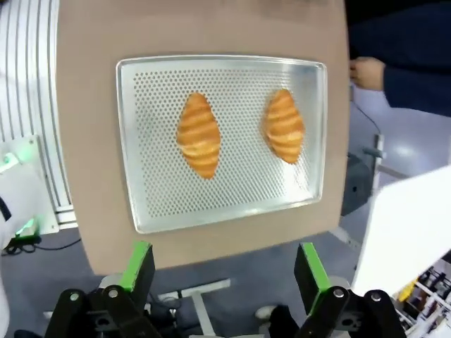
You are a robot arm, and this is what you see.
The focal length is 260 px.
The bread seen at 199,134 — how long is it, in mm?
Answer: Approx. 139 millimetres.
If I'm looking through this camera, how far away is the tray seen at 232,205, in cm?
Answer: Approx. 50.5 centimetres.
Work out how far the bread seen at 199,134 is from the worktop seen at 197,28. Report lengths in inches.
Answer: Approx. 7.5 inches.
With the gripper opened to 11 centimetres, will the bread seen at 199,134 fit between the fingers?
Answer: Yes.
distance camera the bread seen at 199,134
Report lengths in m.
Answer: Approx. 0.401 metres.
